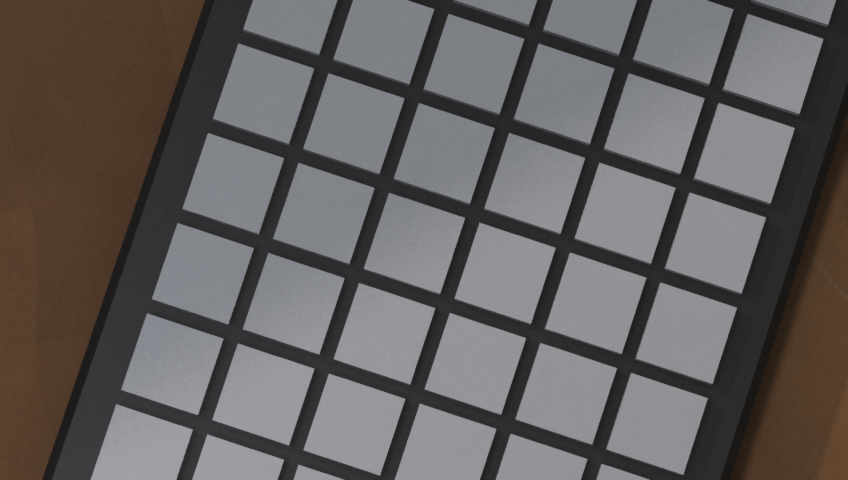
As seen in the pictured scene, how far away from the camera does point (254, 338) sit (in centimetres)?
75.6

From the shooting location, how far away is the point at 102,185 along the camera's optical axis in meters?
0.77

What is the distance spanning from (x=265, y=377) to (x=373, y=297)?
0.088 ft

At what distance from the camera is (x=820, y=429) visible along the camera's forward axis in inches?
30.35

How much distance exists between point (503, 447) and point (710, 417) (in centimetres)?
4.2

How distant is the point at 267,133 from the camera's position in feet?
2.48

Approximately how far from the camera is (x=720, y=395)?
75.7 cm

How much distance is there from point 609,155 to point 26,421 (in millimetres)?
129

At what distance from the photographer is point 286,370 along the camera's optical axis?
75.2 centimetres

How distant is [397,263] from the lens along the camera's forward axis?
755 millimetres

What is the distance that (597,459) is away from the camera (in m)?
0.76

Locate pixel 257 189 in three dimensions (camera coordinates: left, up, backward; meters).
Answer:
(0.033, 0.010, -0.756)

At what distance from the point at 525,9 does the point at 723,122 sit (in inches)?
1.80

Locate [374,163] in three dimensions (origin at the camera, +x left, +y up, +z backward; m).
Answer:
(0.010, 0.015, -0.757)

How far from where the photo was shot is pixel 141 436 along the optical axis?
2.462 ft

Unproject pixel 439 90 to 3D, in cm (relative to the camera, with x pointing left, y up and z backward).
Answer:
(-0.3, 3.0, -75.9)

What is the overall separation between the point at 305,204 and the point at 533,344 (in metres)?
0.05

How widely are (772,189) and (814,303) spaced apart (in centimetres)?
2.9
